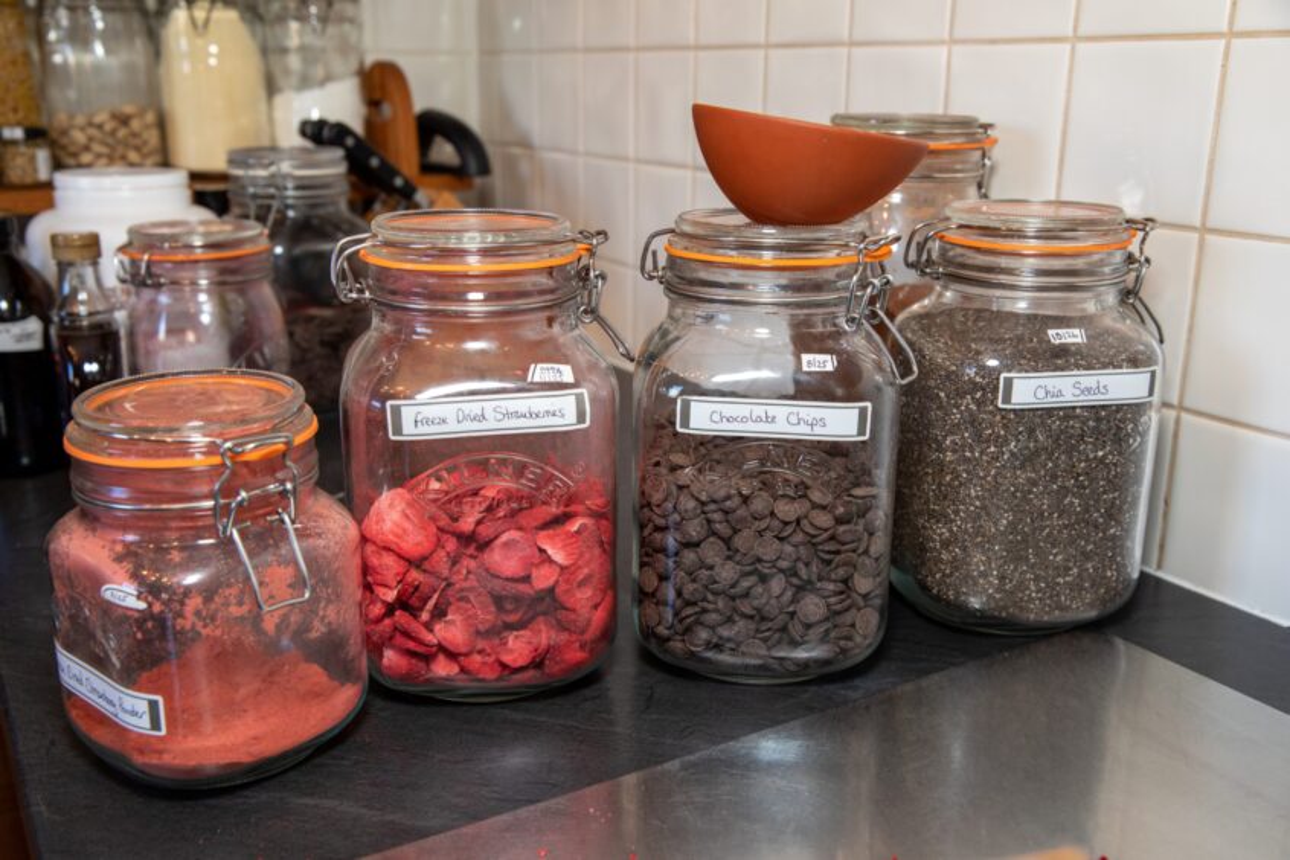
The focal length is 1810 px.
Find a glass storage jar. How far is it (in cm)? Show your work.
Position in the image: (481, 452)
Edge pixels: (467, 209), (494, 694)
Size in the image = sqrt((494 - 467)^2 + (694 - 209)^2) = 486 px
True size: about 23.9 cm
Distance from the camera = focal length * true size / size in the image = 1810 * 23.9 / 486 = 89.0 cm
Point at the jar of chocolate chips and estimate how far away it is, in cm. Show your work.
Position in the image: (764, 452)
Edge pixels: (760, 680), (769, 227)
Size in the image = sqrt((769 - 760)^2 + (680 - 227)^2) = 453 px
True size: about 22.7 cm
Distance from the camera = focal length * true size / size in the image = 1810 * 22.7 / 453 = 90.7 cm
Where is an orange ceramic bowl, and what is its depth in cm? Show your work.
Position in the image: (801, 165)
Edge pixels: (700, 150), (908, 174)
Size in the image = sqrt((908 - 700)^2 + (174 - 150)^2) = 209 px
True size: about 10.6 cm
Distance from the camera = focal length * true size / size in the image = 1810 * 10.6 / 209 = 91.8 cm
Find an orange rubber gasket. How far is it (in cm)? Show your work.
Position in the image: (474, 267)
Edge pixels: (359, 258), (590, 246)
Size in the image = sqrt((590 - 359)^2 + (258 - 246)^2) = 231 px
True size: about 11.6 cm
Distance from the camera = focal length * true size / size in the image = 1810 * 11.6 / 231 = 90.9 cm
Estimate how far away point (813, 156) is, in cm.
90.5
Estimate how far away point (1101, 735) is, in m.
0.91
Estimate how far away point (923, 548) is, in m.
0.99
